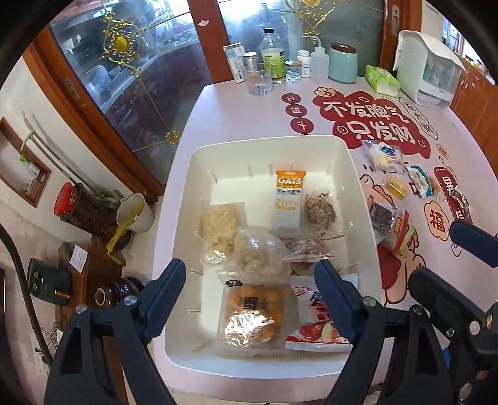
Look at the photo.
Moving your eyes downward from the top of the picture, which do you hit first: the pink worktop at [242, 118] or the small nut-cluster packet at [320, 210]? the pink worktop
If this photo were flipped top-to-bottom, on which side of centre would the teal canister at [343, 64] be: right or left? right
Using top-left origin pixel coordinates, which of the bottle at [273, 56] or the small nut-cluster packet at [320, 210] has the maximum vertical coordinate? the small nut-cluster packet
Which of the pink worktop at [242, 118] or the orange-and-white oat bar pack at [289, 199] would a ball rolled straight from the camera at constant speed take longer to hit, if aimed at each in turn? the pink worktop
